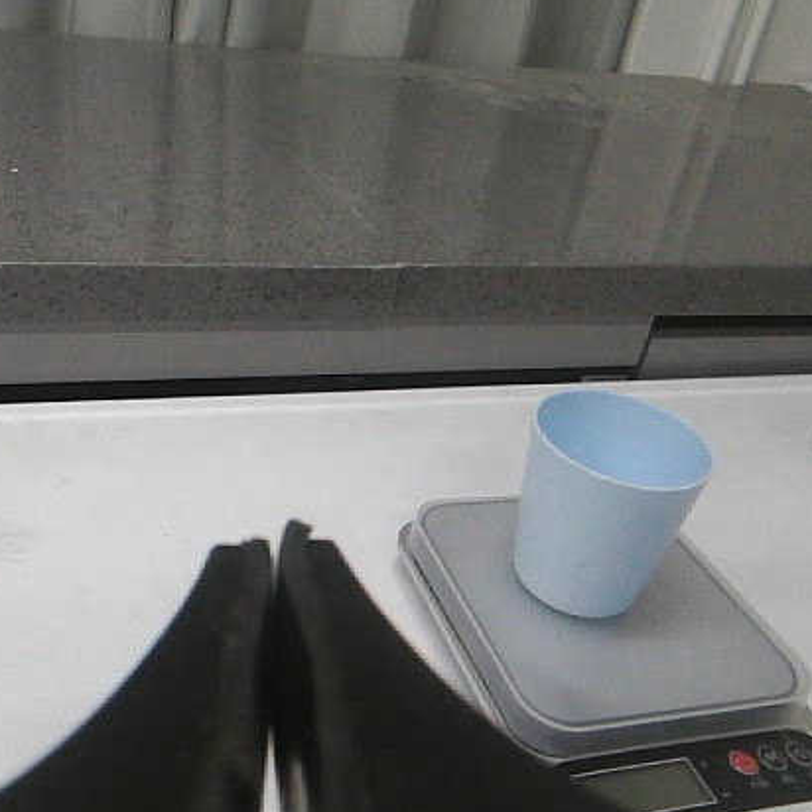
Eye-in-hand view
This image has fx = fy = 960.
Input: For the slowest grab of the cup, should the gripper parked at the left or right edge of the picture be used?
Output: left
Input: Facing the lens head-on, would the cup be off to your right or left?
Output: left
